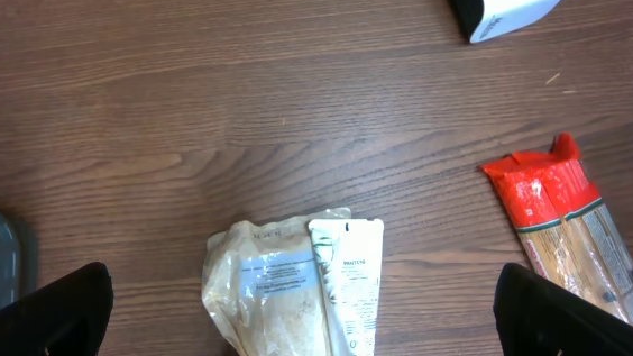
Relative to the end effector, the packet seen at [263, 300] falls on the left.
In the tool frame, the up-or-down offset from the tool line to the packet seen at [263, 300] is 0.187 meters down.
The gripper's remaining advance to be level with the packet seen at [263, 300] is 0.164 meters.
